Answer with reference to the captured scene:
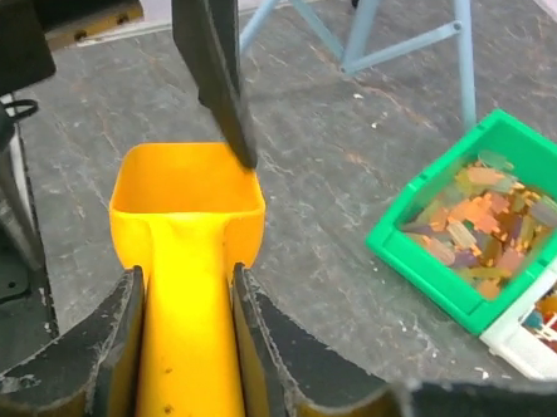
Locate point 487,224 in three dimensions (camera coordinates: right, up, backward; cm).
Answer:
(19.2, -1.5, -54.3)

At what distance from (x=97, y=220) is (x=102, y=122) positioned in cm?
13.2

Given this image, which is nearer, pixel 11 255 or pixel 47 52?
pixel 47 52

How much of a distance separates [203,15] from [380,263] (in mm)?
376

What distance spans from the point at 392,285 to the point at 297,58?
31.5cm

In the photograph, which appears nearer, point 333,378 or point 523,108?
point 333,378

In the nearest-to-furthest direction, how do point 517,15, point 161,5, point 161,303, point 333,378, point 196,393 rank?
point 333,378
point 196,393
point 161,303
point 161,5
point 517,15

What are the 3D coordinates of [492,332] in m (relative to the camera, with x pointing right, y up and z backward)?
(0.168, -0.099, -0.460)

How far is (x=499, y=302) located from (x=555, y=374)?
2.56 inches

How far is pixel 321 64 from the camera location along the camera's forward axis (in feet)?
2.231

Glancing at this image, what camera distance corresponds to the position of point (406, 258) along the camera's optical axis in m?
0.488

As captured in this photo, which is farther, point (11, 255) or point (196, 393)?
point (11, 255)

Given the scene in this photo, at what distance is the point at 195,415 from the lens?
106mm

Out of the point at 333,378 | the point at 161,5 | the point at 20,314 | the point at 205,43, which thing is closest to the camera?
the point at 333,378

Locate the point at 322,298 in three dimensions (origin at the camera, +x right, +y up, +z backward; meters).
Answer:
(0.037, -0.081, -0.497)

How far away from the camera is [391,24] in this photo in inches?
29.17

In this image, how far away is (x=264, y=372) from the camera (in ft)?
0.280

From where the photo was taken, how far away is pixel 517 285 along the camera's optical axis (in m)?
0.452

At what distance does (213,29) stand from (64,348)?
0.139 meters

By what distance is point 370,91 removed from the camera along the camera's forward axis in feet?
2.172

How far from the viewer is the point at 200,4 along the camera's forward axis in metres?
0.189

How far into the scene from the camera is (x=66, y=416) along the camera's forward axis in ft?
0.177

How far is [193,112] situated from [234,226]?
0.450 metres
